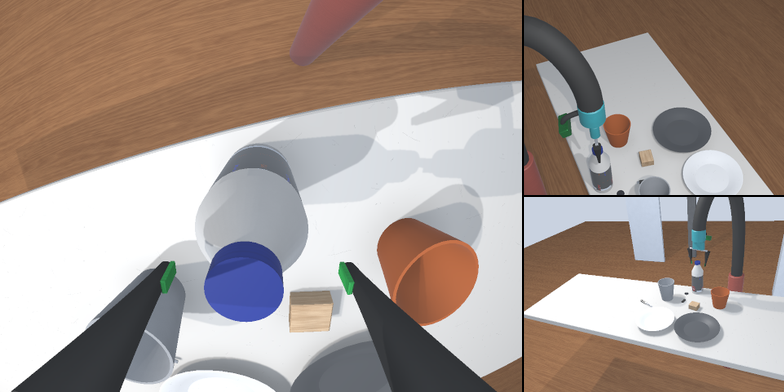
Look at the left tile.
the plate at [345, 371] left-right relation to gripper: Right
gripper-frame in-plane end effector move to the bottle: 3 mm to the left / 19 mm up
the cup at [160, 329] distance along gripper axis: 75 mm
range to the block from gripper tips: 201 mm
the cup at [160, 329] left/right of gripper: Left
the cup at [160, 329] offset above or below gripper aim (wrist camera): 110 mm down
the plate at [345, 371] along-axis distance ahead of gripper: 156 mm
